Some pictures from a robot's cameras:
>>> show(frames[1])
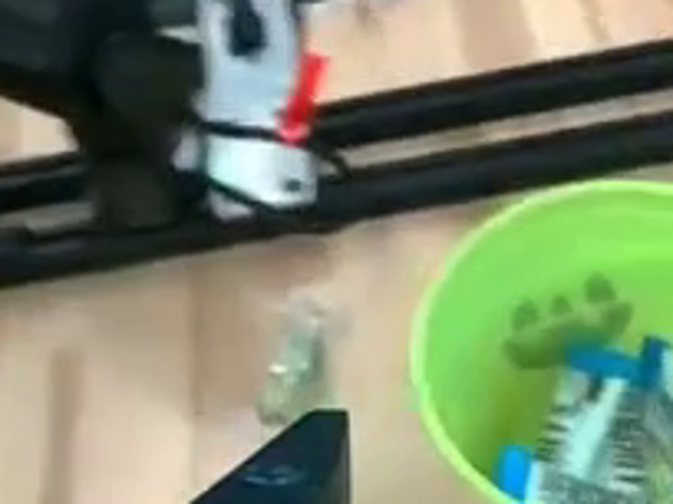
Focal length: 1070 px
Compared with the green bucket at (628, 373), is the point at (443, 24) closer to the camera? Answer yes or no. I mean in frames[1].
No.
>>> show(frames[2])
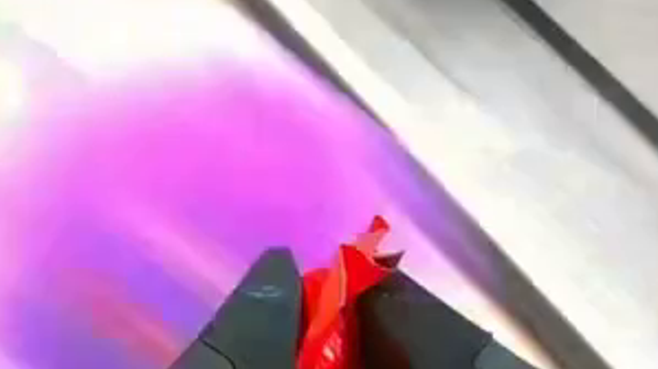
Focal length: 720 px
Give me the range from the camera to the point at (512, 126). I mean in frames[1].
58.7cm.
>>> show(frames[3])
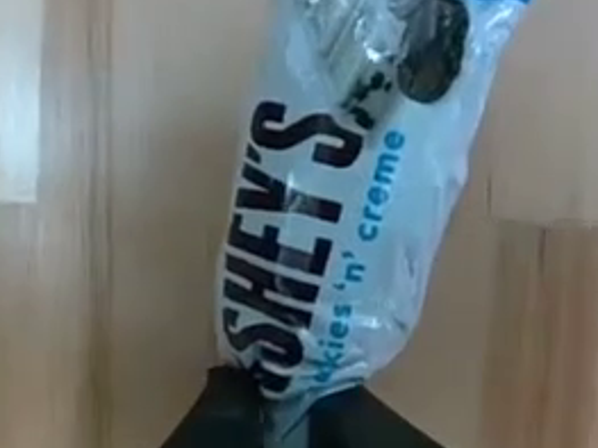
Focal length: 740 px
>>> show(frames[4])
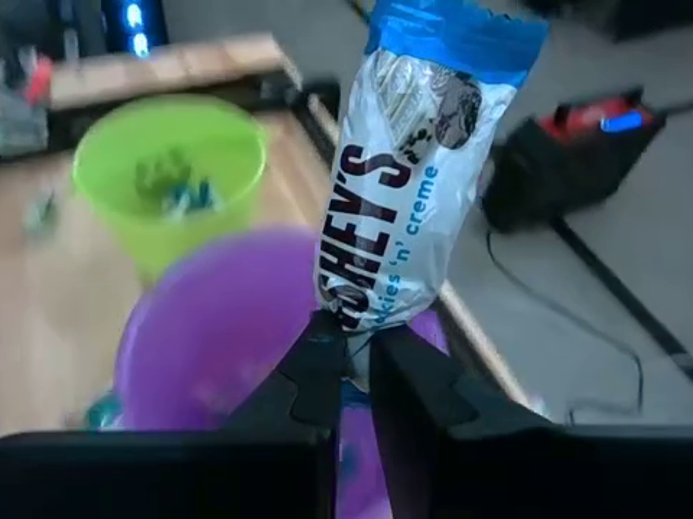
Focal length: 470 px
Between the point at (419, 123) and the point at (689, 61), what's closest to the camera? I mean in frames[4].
The point at (419, 123).
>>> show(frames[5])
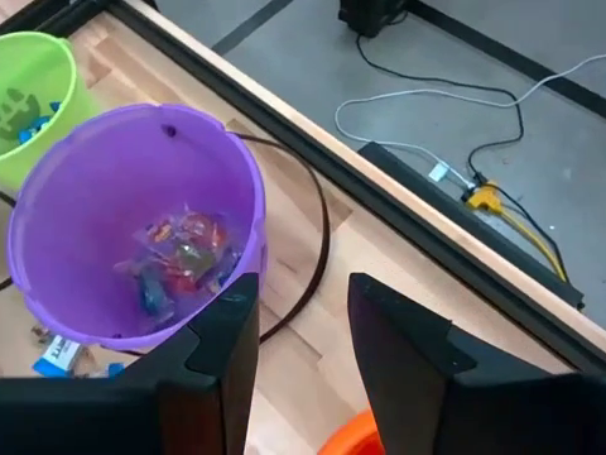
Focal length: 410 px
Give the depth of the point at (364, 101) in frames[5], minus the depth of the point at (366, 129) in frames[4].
140.4cm.
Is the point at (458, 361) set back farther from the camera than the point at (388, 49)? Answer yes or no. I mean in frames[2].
No.
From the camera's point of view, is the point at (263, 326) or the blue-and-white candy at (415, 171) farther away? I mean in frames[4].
The point at (263, 326).
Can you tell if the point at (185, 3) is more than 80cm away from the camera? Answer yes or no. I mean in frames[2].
No.
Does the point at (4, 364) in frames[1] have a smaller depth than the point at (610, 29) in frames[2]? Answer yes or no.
Yes.
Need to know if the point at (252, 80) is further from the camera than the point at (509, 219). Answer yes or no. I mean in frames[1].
Yes.
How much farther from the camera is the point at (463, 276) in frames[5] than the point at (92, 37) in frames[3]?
25.0cm.
